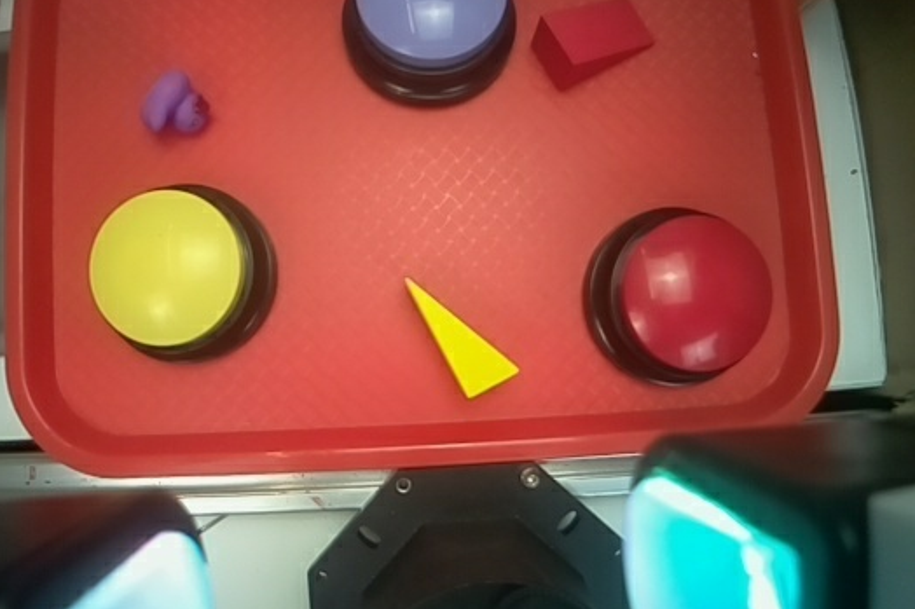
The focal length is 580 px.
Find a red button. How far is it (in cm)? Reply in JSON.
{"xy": [695, 285], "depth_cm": 25.6}
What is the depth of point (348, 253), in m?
0.292
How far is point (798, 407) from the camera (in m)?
0.280
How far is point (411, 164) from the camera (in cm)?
29.5
